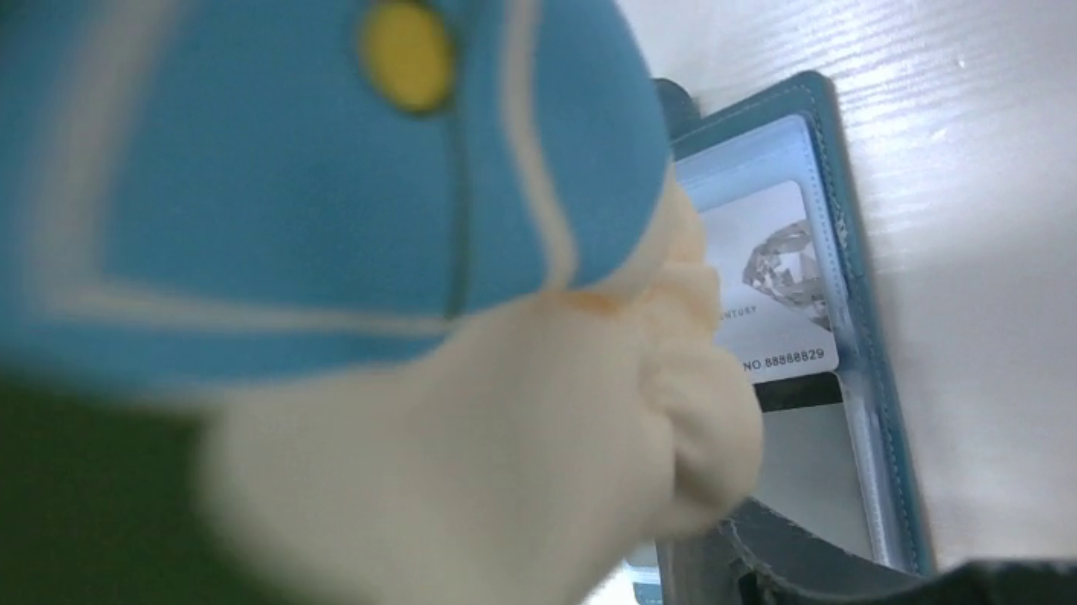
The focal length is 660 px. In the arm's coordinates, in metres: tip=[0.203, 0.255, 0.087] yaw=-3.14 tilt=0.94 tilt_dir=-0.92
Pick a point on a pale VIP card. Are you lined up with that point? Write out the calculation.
Pale VIP card: pixel (774, 331)
Where the gripper would land if lowered straight down: (734, 382)
Error right in the picture ≈ 0.016 m
Error up in the picture ≈ 0.019 m
Picture right, in the arm's axes = (cos(yaw), sin(yaw)) = (cos(-3.14), sin(-3.14)) = (-1.000, -0.002)
Picture up, in the arm's axes = (-sin(yaw), cos(yaw)) = (0.002, -1.000)
Move = error right × picture right + error up × picture up = 0.016 × (-1.000, -0.002) + 0.019 × (0.002, -1.000) = (-0.016, -0.019) m
Target = tip + move = (0.203, 0.255) + (-0.016, -0.019) = (0.187, 0.236) m
Distance to move = √((-0.016)² + (-0.019)²) = 0.025 m
Lined up (within 0.02 m)? 0.025 ≥ 0.02, so no
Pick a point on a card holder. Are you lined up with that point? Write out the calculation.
Card holder: pixel (760, 153)
Where the gripper would land if lowered straight down: (734, 382)
Error right in the picture ≈ 0.009 m
Error up in the picture ≈ 0.069 m
Picture right, in the arm's axes = (cos(yaw), sin(yaw)) = (cos(-3.14), sin(-3.14)) = (-1.000, -0.002)
Picture up, in the arm's axes = (-sin(yaw), cos(yaw)) = (0.002, -1.000)
Move = error right × picture right + error up × picture up = 0.009 × (-1.000, -0.002) + 0.069 × (0.002, -1.000) = (-0.009, -0.069) m
Target = tip + move = (0.203, 0.255) + (-0.009, -0.069) = (0.194, 0.186) m
Distance to move = √((-0.009)² + (-0.069)²) = 0.070 m
Lined up (within 0.02 m)? 0.070 ≥ 0.02, so no
